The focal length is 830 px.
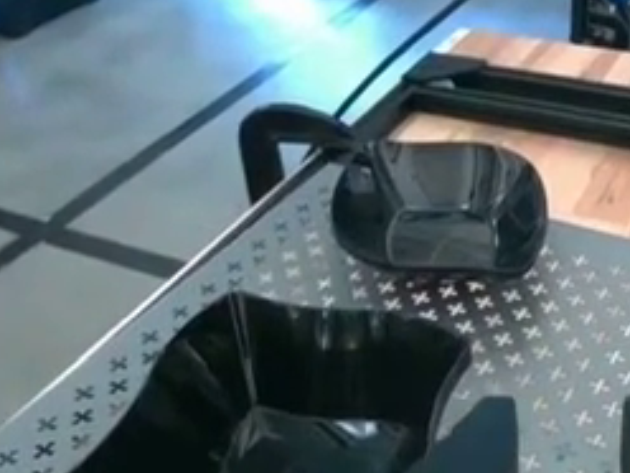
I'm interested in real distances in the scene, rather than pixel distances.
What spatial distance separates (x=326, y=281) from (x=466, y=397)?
0.274 ft

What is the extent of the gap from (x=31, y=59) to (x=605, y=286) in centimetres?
314.7

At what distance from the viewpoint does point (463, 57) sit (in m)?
0.77

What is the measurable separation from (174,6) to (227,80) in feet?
2.55

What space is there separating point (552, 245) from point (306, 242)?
0.10m

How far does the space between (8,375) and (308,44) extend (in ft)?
5.63

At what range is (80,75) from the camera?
10.002ft

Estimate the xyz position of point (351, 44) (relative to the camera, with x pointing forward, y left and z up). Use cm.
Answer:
(304.2, -14.5, 68.4)

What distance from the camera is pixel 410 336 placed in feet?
0.82

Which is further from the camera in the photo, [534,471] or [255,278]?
[255,278]

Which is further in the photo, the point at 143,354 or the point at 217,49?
the point at 217,49

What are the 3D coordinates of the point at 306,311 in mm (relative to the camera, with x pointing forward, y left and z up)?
(263, 2, -24)

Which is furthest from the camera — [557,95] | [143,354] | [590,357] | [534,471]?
[557,95]

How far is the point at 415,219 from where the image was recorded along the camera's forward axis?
13.05 inches

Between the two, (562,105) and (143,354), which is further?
(562,105)

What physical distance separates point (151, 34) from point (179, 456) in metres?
3.18

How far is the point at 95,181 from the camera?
2410 mm

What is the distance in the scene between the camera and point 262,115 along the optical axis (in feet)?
2.15

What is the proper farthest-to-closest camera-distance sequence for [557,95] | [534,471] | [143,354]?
1. [557,95]
2. [143,354]
3. [534,471]

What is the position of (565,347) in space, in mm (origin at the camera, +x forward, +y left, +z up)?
(282, -89, -39)

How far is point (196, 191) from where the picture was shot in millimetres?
2301

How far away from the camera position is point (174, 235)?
2.13 meters

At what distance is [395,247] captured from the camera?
0.31 metres
